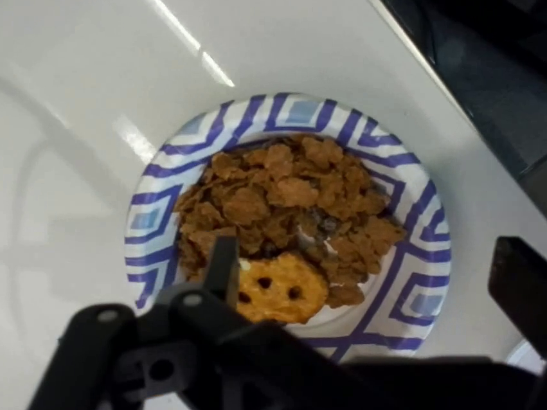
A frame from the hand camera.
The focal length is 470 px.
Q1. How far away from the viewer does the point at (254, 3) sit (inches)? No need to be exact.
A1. 9 in

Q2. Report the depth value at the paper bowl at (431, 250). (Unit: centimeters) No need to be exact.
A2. 21 cm

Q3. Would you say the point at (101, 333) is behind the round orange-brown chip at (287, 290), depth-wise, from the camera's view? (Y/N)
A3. N

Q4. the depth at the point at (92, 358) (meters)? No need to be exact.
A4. 0.09 m

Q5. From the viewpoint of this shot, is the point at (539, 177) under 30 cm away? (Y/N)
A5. N

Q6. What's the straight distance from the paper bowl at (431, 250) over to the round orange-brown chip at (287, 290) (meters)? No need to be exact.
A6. 0.07 m

